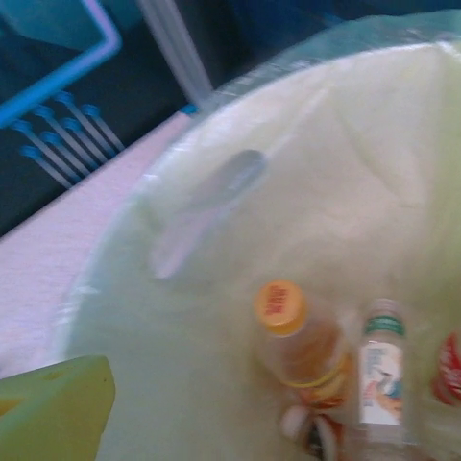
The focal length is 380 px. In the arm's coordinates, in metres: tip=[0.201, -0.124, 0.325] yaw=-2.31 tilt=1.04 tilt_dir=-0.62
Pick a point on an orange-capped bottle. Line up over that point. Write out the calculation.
Orange-capped bottle: pixel (282, 327)
Spot straight below the gripper: (350, 440)
Offset right in the picture ≈ -0.029 m
Offset up in the picture ≈ 0.056 m
Picture right, in the arm's axes = (cos(yaw), sin(yaw)) = (cos(-2.31), sin(-2.31)) = (-0.674, -0.739)
Picture up, in the arm's axes = (-sin(yaw), cos(yaw)) = (0.739, -0.674)
Move = offset right * picture right + offset up * picture up = -0.029 * (-0.674, -0.739) + 0.056 * (0.739, -0.674) = (0.061, -0.016) m
New position = tip + move = (0.201, -0.124) + (0.061, -0.016) = (0.262, -0.140) m
Length of the move = sqrt(0.061^2 + (-0.016)^2) = 0.063 m
Lined up to begin with (within 0.02 m)? 0.063 >= 0.02, so no
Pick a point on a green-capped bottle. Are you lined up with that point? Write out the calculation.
Green-capped bottle: pixel (383, 370)
Spot straight below the gripper: (350, 440)
Offset right in the picture ≈ 0.031 m
Offset up in the picture ≈ 0.049 m
Picture right, in the arm's axes = (cos(yaw), sin(yaw)) = (cos(-2.31), sin(-2.31)) = (-0.674, -0.739)
Picture up, in the arm's axes = (-sin(yaw), cos(yaw)) = (0.739, -0.674)
Move = offset right * picture right + offset up * picture up = 0.031 * (-0.674, -0.739) + 0.049 * (0.739, -0.674) = (0.015, -0.056) m
New position = tip + move = (0.201, -0.124) + (0.015, -0.056) = (0.216, -0.180) m
Length of the move = sqrt(0.015^2 + (-0.056)^2) = 0.058 m
Lined up (within 0.02 m)? 0.058 >= 0.02, so no
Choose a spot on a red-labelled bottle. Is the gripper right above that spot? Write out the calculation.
Red-labelled bottle: pixel (448, 370)
Spot straight below the gripper: (350, 440)
Offset right in the picture ≈ 0.079 m
Offset up in the picture ≈ 0.044 m
Picture right, in the arm's axes = (cos(yaw), sin(yaw)) = (cos(-2.31), sin(-2.31)) = (-0.674, -0.739)
Picture up, in the arm's axes = (-sin(yaw), cos(yaw)) = (0.739, -0.674)
Move = offset right * picture right + offset up * picture up = 0.079 * (-0.674, -0.739) + 0.044 * (0.739, -0.674) = (-0.021, -0.088) m
New position = tip + move = (0.201, -0.124) + (-0.021, -0.088) = (0.180, -0.212) m
Length of the move = sqrt((-0.021)^2 + (-0.088)^2) = 0.090 m
Lined up (within 0.02 m)? 0.090 >= 0.02, so no
